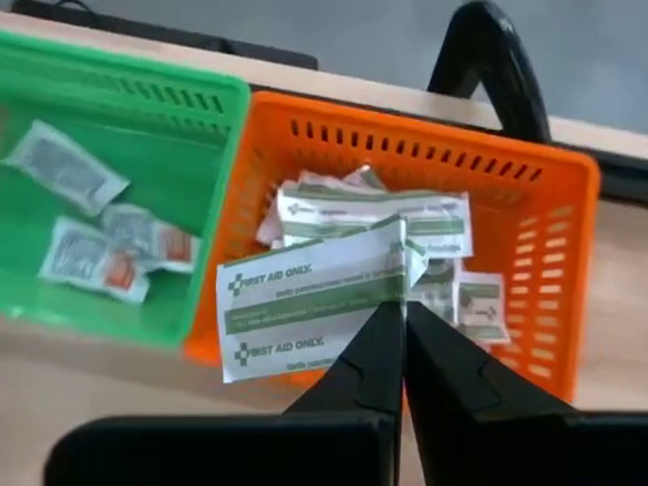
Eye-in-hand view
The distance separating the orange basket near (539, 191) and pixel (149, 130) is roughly 0.20 metres.
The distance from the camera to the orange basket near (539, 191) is 0.20 metres.
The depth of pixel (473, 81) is 0.23 metres.
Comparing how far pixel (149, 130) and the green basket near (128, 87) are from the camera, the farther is pixel (149, 130).
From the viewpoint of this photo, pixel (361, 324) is 0.11 metres away.
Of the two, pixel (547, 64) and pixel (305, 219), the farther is pixel (547, 64).
